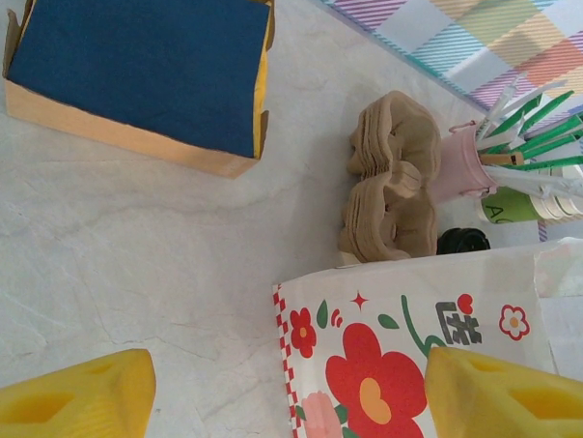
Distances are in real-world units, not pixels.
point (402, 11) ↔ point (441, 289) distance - 522 millimetres
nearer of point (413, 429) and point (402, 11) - Point (413, 429)
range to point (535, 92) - 416 millimetres
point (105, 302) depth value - 311 millimetres
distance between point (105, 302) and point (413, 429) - 255 millimetres
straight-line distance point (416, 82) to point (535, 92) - 258 millimetres
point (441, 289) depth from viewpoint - 233 millimetres
